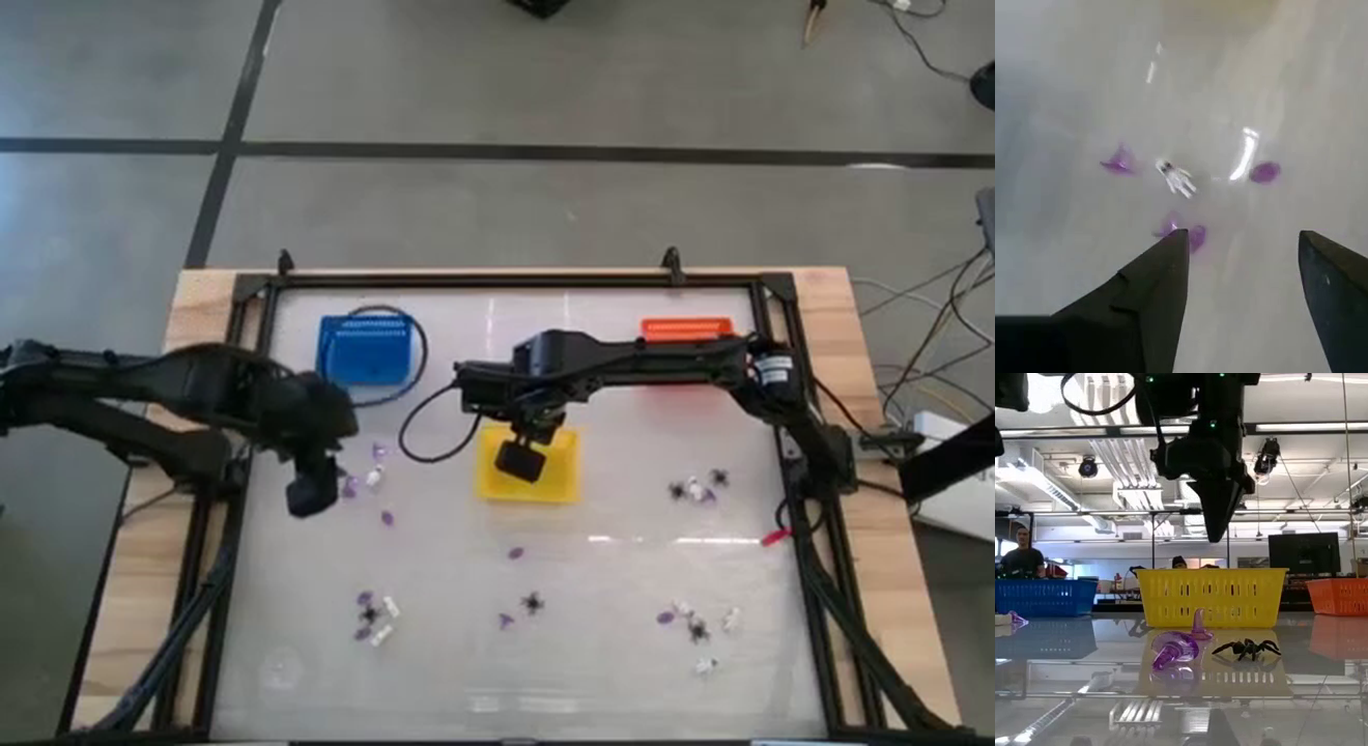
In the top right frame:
Input: L/R offset to the white skeleton at (1179, 181) from the tips in mm?
Output: 37 to the left
Input: What's the camera depth reading for the white skeleton at (1179, 181) in mm? Digits only.
Output: 263
